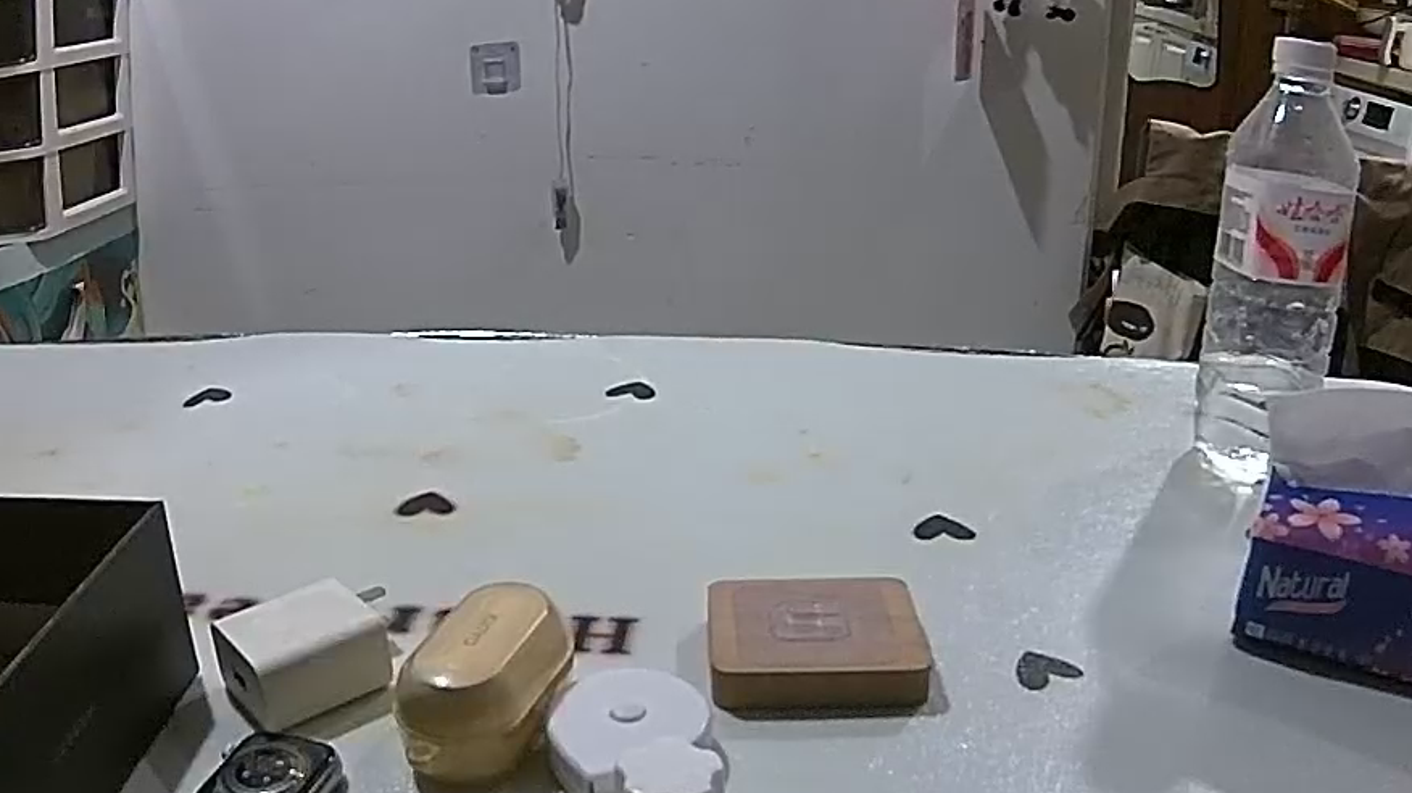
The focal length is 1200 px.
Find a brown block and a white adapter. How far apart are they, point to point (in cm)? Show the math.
Brown block: pixel (787, 639), depth ~ 41.1 cm
White adapter: pixel (303, 653), depth ~ 36.9 cm
Gap in the image plane ~ 15.8 cm
Depth gap = 41.1 - 36.9 = 4.2 cm
Distance = sqrt(gap in the image plane**2 + depth gap**2) = sqrt(15.8**2 + 4.2**2) = 16.3 cm
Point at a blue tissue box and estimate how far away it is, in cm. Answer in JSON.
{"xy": [1396, 587], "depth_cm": 40.2}
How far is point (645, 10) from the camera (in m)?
1.185
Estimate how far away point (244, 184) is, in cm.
125.9
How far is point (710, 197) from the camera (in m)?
1.272
